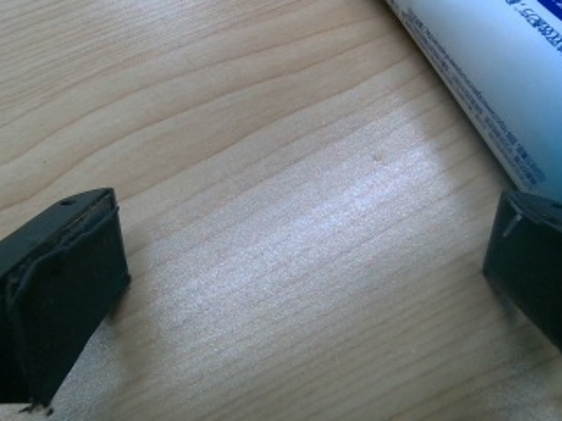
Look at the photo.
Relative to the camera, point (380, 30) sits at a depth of 13.3 cm.
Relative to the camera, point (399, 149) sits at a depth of 11.4 cm.
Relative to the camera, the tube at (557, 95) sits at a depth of 8.7 cm.
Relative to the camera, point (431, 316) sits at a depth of 9.6 cm.
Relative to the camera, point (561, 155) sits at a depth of 8.5 cm.
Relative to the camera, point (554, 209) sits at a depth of 7.2 cm.
